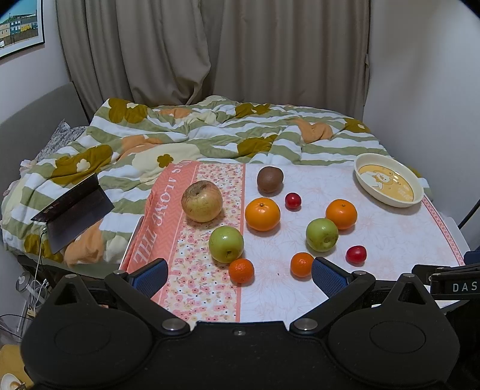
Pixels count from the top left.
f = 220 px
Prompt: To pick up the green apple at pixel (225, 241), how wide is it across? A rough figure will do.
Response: 5 centimeters

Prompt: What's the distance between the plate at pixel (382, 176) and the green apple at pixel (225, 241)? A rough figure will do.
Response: 45 centimeters

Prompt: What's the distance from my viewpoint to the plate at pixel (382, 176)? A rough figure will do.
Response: 49 centimeters

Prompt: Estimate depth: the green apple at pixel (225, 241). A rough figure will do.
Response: 31 centimeters

